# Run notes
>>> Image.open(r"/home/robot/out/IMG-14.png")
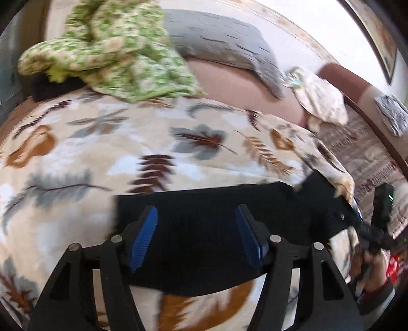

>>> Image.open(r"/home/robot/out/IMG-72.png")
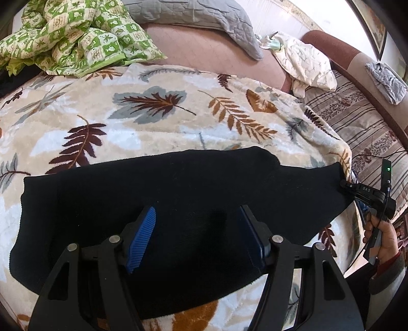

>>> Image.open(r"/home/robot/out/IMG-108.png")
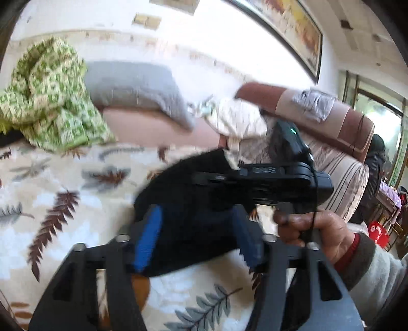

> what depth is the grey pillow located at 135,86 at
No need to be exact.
56 cm
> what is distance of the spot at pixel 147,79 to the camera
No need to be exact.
59 cm
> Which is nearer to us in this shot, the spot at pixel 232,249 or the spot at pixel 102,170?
The spot at pixel 232,249
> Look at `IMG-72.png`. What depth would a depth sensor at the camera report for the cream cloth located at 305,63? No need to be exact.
48 cm
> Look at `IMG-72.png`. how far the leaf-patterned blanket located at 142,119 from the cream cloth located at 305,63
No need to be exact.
77 cm
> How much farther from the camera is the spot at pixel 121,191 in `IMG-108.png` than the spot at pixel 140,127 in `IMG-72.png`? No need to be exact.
14 cm
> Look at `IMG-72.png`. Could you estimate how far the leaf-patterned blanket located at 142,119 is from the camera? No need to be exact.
22 cm
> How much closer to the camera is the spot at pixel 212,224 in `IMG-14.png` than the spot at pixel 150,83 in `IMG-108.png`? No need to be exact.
40 cm
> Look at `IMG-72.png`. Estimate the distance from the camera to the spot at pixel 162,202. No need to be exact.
12 cm
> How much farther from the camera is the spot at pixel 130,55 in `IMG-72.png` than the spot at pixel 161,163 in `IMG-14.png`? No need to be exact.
6 cm
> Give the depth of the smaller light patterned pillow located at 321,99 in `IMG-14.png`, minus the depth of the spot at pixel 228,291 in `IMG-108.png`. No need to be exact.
38 cm
